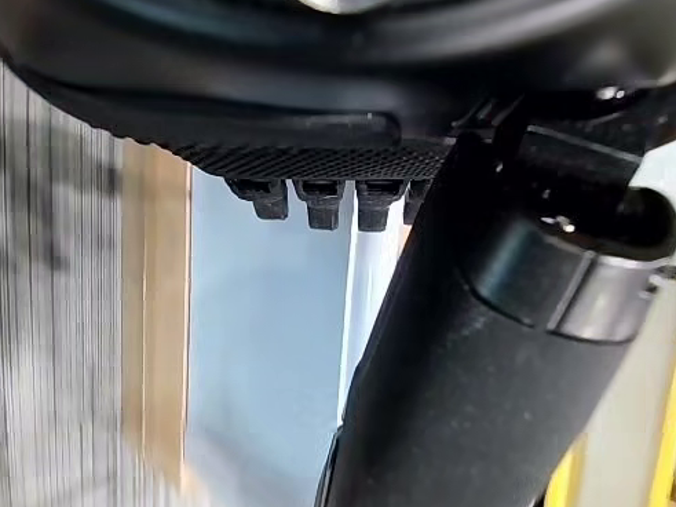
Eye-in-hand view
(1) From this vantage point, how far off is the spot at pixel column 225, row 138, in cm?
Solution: Depth: 6.9 centimeters.
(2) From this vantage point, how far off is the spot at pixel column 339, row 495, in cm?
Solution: Depth: 9.3 centimeters.
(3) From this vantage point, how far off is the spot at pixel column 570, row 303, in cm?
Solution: Depth: 5.9 centimeters.
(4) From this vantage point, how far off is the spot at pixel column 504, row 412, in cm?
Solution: Depth: 7.0 centimeters.
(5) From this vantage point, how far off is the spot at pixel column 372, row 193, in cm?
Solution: Depth: 15.7 centimeters.
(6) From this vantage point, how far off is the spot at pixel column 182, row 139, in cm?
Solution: Depth: 7.2 centimeters.
